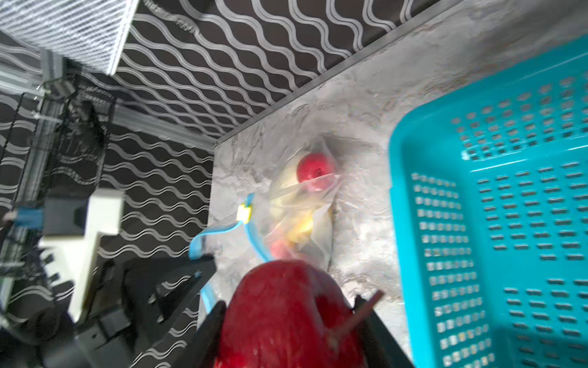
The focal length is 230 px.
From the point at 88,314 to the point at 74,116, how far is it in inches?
18.73

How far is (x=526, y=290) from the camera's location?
0.703 feet

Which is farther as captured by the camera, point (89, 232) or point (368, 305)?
point (89, 232)

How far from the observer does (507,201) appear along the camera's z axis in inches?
9.08

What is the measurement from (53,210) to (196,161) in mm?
639

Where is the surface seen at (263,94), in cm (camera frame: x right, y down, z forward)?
(-7.7, -20.6, 56.3)

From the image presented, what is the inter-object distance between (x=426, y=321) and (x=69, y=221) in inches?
10.86

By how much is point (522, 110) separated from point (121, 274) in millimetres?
354

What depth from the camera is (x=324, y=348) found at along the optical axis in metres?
0.066

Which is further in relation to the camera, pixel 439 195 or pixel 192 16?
pixel 192 16

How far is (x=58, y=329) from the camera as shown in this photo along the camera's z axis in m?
0.175

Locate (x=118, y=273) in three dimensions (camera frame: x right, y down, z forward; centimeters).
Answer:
(-15.7, 7.5, 20.6)

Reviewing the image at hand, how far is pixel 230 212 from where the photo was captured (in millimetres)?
615

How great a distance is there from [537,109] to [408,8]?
26.0 centimetres

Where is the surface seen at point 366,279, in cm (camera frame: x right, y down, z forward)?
(10.0, 12.3, 32.4)

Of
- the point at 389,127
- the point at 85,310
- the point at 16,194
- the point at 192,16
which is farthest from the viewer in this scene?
the point at 16,194

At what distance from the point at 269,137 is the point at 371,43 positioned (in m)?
0.270

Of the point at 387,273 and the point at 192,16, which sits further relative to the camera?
the point at 192,16

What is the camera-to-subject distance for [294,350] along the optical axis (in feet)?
0.208

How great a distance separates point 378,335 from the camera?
0.074 meters

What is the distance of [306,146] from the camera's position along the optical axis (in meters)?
0.450

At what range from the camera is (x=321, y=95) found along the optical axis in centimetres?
44.4

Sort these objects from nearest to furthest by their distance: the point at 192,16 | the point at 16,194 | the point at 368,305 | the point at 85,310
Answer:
the point at 368,305, the point at 85,310, the point at 192,16, the point at 16,194
